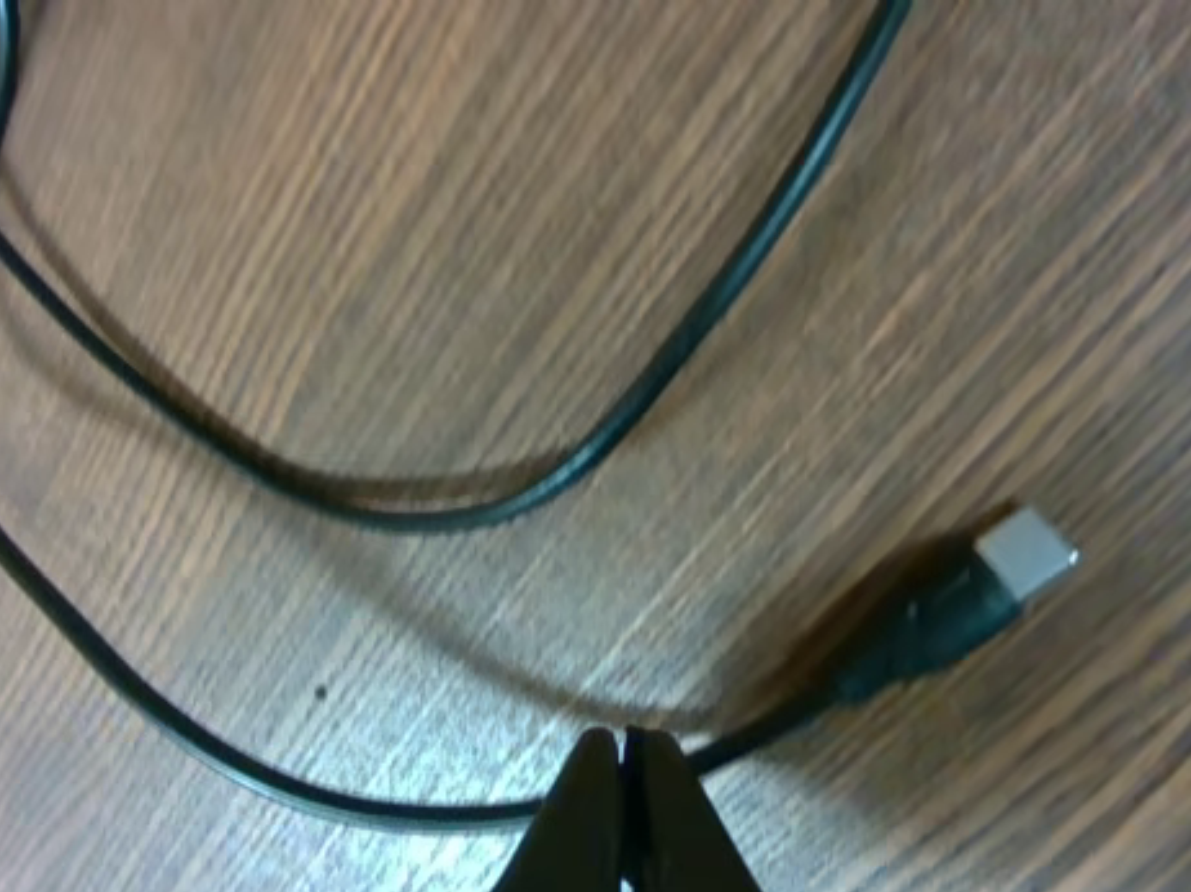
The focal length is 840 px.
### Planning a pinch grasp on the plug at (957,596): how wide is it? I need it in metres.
Around 0.011 metres

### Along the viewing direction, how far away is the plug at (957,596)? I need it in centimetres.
Around 9.3 centimetres

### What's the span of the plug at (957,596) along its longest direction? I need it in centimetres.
Around 3.1 centimetres

